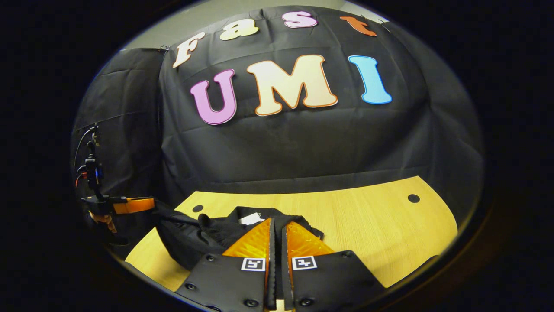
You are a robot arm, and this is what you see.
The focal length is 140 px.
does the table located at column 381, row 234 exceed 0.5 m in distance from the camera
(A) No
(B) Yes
A

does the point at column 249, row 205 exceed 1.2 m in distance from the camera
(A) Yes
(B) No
B

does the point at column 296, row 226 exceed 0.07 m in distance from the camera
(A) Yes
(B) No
A

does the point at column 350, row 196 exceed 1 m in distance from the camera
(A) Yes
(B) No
B

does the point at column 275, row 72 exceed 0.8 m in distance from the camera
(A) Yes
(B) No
B

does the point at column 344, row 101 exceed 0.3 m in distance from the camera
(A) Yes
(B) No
A

